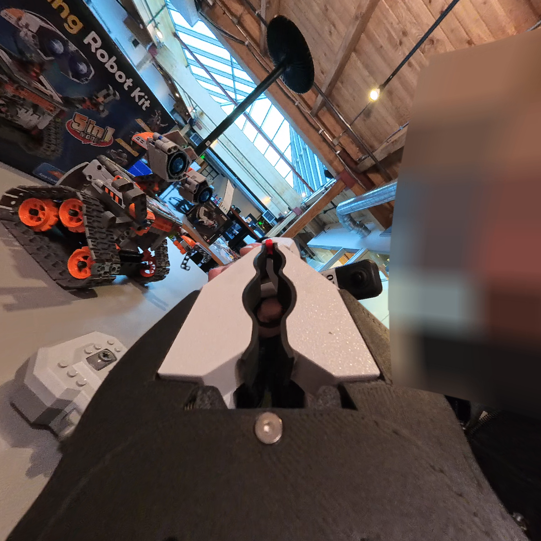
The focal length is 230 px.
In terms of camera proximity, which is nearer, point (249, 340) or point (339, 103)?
point (249, 340)

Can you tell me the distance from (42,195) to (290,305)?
0.309 metres

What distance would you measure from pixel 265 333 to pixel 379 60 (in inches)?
147.38

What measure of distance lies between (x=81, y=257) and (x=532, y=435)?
0.430m

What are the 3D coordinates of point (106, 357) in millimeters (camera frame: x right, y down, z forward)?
(-119, 63, 165)

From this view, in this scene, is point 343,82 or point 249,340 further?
point 343,82

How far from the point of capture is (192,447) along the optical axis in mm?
46

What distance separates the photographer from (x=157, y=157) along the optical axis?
245mm

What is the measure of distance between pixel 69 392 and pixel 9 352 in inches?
2.56

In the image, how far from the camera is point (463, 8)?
1853mm

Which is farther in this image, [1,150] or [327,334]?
[1,150]

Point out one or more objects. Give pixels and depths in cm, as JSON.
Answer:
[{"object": "small red pin", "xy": [268, 245], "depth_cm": 13.2}, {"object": "dark kit box", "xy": [52, 88], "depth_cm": 28.7}, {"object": "pale table", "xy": [35, 316], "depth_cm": 18.7}, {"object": "grey block", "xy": [58, 377], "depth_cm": 13.6}]

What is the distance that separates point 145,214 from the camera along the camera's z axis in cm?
22.4

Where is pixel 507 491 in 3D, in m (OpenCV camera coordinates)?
(0.164, 0.153, 0.157)

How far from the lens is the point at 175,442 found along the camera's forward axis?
0.047 m

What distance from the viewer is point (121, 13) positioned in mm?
4756

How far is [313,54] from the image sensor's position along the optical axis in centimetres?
334.5

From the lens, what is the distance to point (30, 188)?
0.756ft
